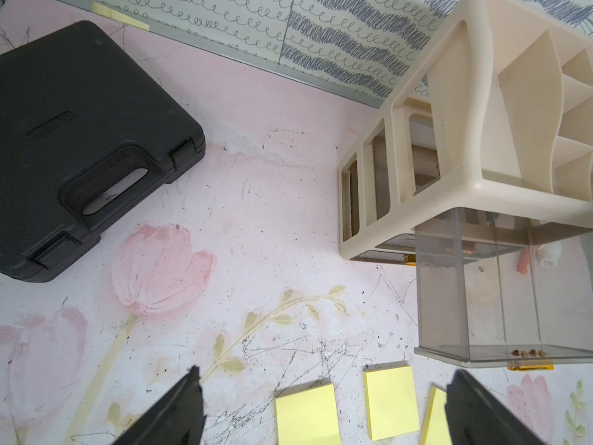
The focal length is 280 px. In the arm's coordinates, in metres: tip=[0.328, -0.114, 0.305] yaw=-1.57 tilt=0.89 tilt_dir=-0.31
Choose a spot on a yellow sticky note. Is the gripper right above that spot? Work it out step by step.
Yellow sticky note: pixel (308, 429)
Going straight down, the gripper lands at: (245, 356)
Offset right in the image: about 0.081 m
Offset up in the image: about -0.078 m
Image right, in the arm's axes = (cos(yaw), sin(yaw)) = (cos(-1.57), sin(-1.57)) = (0.001, -1.000)
Image up, in the arm's axes = (-sin(yaw), cos(yaw)) = (1.000, 0.001)
Move = offset right * image right + offset up * image up = 0.081 * (0.001, -1.000) + (-0.078) * (1.000, 0.001) = (-0.078, -0.081) m
New position = tip + move = (0.328, -0.114) + (-0.078, -0.081) = (0.250, -0.195) m
Length of the move = sqrt((-0.078)^2 + (-0.081)^2) = 0.112 m
Lined up (within 0.02 m)? 0.112 >= 0.02, so no
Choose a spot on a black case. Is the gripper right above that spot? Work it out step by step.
Black case: pixel (51, 118)
Going straight down, the gripper lands at: (245, 356)
Offset right in the image: about -0.223 m
Offset up in the image: about 0.218 m
Image right, in the arm's axes = (cos(yaw), sin(yaw)) = (cos(-1.57), sin(-1.57)) = (0.001, -1.000)
Image up, in the arm's axes = (-sin(yaw), cos(yaw)) = (1.000, 0.001)
Move = offset right * image right + offset up * image up = -0.223 * (0.001, -1.000) + 0.218 * (1.000, 0.001) = (0.218, 0.223) m
New position = tip + move = (0.328, -0.114) + (0.218, 0.223) = (0.546, 0.109) m
Length of the move = sqrt(0.218^2 + 0.223^2) = 0.312 m
Lined up (within 0.02 m)? 0.312 >= 0.02, so no
